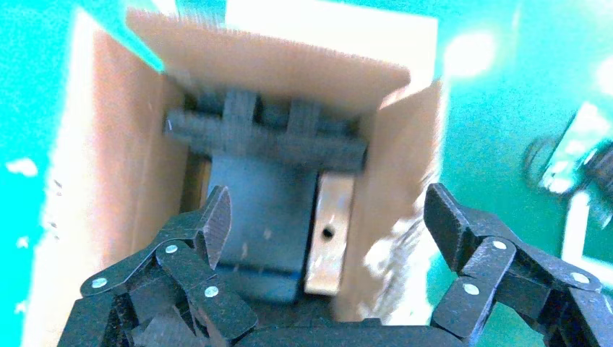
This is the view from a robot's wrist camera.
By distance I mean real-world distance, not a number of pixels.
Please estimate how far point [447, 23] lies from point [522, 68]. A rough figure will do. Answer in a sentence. That's roughly 13 centimeters.
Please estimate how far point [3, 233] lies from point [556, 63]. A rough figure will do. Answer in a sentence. That's roughly 79 centimeters.
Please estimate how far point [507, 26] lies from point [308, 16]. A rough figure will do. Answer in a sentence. That's roughly 28 centimeters.
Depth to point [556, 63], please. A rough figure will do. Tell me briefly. Roughly 45 centimeters from the viewpoint.
